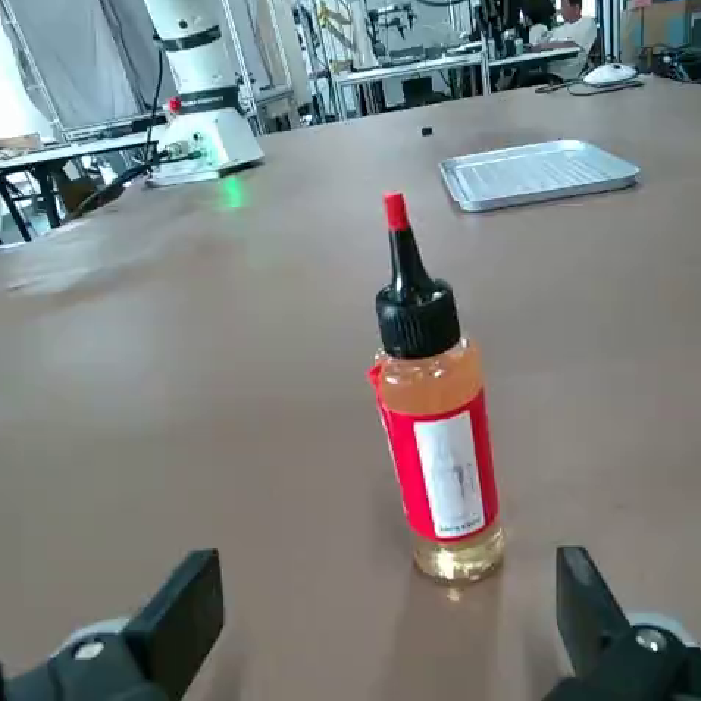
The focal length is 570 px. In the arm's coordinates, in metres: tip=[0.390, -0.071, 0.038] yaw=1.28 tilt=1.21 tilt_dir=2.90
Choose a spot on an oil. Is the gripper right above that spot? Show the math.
Oil: at (438, 444)
Spot straight below the gripper: (418, 647)
Error right in the picture ≈ 0.015 m
Error up in the picture ≈ 0.020 m
Picture right, in the arm's axes = (cos(yaw), sin(yaw)) = (cos(1.28), sin(1.28)) = (0.287, 0.958)
Picture up, in the arm's axes = (-sin(yaw), cos(yaw)) = (-0.958, 0.287)
Move = error right × picture right + error up × picture up = 0.015 × (0.287, 0.958) + 0.020 × (-0.958, 0.287) = (-0.015, 0.020) m
New position = tip + move = (0.390, -0.071) + (-0.015, 0.020) = (0.375, -0.051) m
Distance to move = √((-0.015)² + 0.020²) = 0.025 m
Lined up (within 0.02 m)? 0.025 ≥ 0.02, so no
